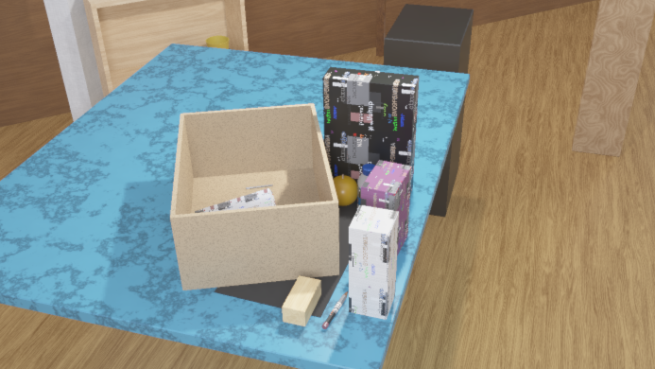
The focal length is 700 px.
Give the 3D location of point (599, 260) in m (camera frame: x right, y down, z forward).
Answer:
(1.028, 0.287, 2.654)

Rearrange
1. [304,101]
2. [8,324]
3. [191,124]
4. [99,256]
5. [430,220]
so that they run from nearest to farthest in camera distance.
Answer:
1. [99,256]
2. [191,124]
3. [304,101]
4. [8,324]
5. [430,220]

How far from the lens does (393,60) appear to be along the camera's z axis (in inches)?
102.00

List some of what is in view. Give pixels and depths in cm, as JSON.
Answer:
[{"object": "pencil", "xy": [335, 311], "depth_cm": 126.9}, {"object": "box", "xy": [369, 119], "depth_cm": 148.2}, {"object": "block", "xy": [301, 301], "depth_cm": 125.1}]

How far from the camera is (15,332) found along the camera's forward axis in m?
2.403

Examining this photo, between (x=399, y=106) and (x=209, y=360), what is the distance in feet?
4.028

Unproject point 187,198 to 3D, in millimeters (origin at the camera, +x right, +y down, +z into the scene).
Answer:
(-296, 29, 1489)

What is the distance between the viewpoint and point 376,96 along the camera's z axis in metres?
1.447

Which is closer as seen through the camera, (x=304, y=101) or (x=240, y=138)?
(x=240, y=138)

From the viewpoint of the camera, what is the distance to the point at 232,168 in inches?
65.37

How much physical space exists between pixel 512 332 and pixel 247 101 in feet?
3.852

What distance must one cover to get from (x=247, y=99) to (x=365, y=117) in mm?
618

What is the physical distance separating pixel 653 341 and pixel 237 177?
60.36 inches

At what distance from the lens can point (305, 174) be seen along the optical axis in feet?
5.456

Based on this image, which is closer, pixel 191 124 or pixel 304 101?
pixel 191 124

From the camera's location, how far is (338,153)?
1549 mm

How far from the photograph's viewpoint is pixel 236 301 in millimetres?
1311

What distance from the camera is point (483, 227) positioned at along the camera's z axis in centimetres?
284.1
